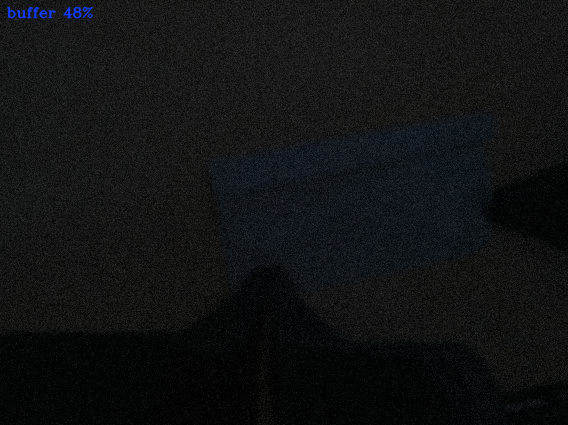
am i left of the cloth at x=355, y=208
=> Yep
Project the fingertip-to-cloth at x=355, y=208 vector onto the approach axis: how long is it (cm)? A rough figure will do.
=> 3 cm
